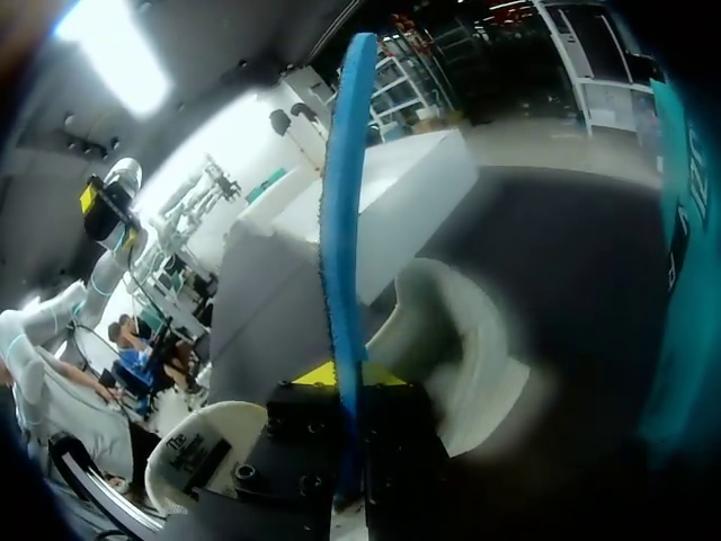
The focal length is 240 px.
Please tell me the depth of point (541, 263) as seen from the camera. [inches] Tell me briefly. Point (541, 263) sits 7.3 inches from the camera.
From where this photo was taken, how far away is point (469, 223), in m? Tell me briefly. From where the picture was taken, point (469, 223) is about 0.290 metres away.
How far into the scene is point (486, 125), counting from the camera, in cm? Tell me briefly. The depth of point (486, 125) is 242.7 centimetres.
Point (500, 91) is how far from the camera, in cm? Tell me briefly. Point (500, 91) lies at roughly 276.4 centimetres from the camera.
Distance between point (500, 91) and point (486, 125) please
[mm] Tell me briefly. Between point (500, 91) and point (486, 125), the distance is 1593 millimetres.
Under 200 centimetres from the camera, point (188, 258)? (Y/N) N
